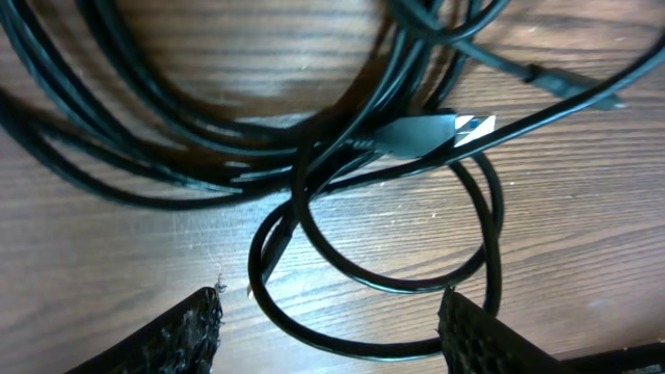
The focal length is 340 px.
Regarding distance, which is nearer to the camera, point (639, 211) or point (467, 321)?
point (467, 321)

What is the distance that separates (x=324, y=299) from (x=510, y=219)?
0.118 metres

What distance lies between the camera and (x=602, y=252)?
0.760 feet

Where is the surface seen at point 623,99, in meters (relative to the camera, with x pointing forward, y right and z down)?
(0.152, 0.132, -0.040)

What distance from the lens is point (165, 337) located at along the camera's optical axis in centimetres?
6.6

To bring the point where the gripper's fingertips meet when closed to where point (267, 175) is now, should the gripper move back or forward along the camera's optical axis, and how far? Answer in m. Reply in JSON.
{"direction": "forward", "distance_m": 0.047}

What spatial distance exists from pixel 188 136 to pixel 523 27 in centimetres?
12.9

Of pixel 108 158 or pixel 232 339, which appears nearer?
pixel 108 158

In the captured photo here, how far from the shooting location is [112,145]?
0.120 metres

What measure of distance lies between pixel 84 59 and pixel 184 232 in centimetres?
7.8

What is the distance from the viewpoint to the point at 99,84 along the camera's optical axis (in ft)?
0.354

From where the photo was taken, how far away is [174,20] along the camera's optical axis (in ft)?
0.331

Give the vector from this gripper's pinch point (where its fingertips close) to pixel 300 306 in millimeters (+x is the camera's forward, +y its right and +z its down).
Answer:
(110, -19, 39)

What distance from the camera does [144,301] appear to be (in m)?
0.177

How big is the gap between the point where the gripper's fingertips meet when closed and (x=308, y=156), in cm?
6.0

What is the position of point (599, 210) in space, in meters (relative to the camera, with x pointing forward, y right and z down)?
(0.200, 0.159, 0.014)

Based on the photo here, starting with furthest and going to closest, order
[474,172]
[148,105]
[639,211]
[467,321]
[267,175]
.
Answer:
1. [639,211]
2. [474,172]
3. [267,175]
4. [148,105]
5. [467,321]

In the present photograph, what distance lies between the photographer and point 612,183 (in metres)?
0.188

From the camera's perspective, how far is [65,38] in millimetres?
99

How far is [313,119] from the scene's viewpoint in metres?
0.130

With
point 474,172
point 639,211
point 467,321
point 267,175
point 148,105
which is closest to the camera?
point 467,321

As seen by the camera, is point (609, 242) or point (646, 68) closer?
point (646, 68)

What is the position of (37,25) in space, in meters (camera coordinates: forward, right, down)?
(0.095, -0.084, -0.046)

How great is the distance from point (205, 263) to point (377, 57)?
0.409 feet

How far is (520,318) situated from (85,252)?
0.981 feet

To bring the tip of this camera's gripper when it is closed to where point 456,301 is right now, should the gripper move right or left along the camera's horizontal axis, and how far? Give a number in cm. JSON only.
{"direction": "right", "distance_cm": 3.2}

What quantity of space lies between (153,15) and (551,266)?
26.4 cm
